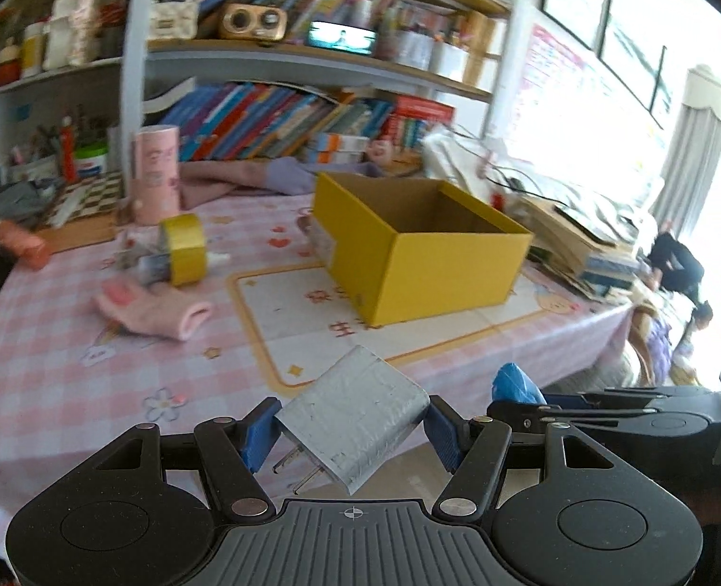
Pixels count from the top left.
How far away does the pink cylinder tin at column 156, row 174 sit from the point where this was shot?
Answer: Maybe 0.472 m.
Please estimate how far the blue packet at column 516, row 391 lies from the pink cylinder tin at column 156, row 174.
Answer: About 0.555 m apart.
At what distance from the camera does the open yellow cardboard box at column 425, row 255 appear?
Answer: Somewhere near 0.366 m.
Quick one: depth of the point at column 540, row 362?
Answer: 0.498 m or so.
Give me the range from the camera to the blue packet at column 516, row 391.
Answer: The camera is 0.200 m from the blue packet at column 516, row 391.
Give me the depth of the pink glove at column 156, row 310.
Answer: Close to 0.326 m.
